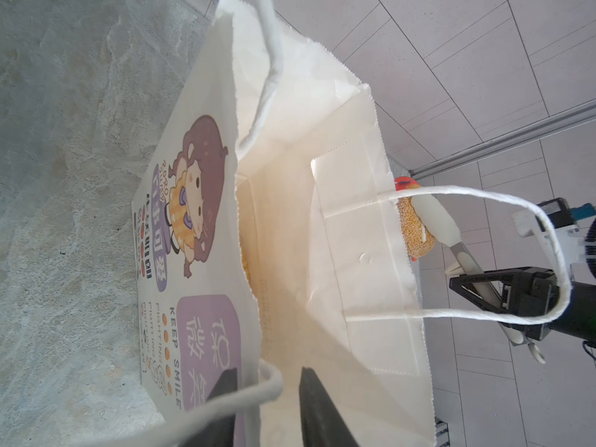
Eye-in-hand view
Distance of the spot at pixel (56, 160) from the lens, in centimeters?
25 centimeters

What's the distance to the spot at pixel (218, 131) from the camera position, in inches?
4 inches

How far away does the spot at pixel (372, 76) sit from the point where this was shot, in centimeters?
63 centimeters

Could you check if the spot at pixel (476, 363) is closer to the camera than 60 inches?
yes

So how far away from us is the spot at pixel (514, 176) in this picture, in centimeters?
82 centimeters

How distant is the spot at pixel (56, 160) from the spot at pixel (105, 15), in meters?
0.21 meters

